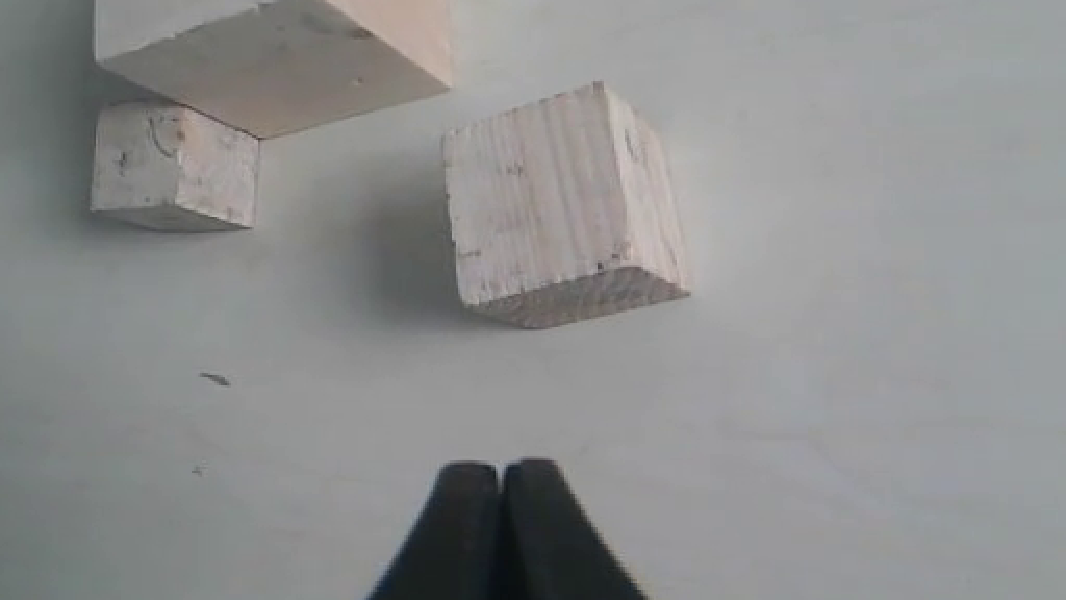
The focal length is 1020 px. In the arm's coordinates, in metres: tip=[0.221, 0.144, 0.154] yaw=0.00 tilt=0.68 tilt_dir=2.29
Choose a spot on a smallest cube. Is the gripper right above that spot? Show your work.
Smallest cube: at (173, 169)
Going straight down, the gripper lands at: (784, 466)
Gap right in the image ≈ -0.193 m
Gap up in the image ≈ 0.090 m
Image right, in the arm's axes = (cos(yaw), sin(yaw)) = (cos(0.00), sin(0.00)) = (1.000, 0.000)
Image up, in the arm's axes = (-sin(yaw), cos(yaw)) = (0.000, 1.000)
Move = gap right · image right + gap up · image up = -0.193 · (1.000, 0.000) + 0.090 · (0.000, 1.000) = (-0.193, 0.090) m
Target = tip + move = (0.221, 0.144) + (-0.193, 0.090) = (0.028, 0.234) m
Length of the move = √((-0.193)² + 0.090²) = 0.213 m
Lined up (within 0.02 m)? 0.213 ≥ 0.02, so no
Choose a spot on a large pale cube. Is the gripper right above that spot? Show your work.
Large pale cube: at (563, 209)
Going straight down, the gripper lands at: (784, 466)
Gap right in the image ≈ -0.046 m
Gap up in the image ≈ 0.065 m
Image right, in the arm's axes = (cos(yaw), sin(yaw)) = (cos(0.00), sin(0.00)) = (1.000, 0.000)
Image up, in the arm's axes = (-sin(yaw), cos(yaw)) = (0.000, 1.000)
Move = gap right · image right + gap up · image up = -0.046 · (1.000, 0.000) + 0.065 · (0.000, 1.000) = (-0.046, 0.065) m
Target = tip + move = (0.221, 0.144) + (-0.046, 0.065) = (0.175, 0.209) m
Length of the move = √((-0.046)² + 0.065²) = 0.080 m
Lined up (within 0.02 m)? 0.080 ≥ 0.02, so no
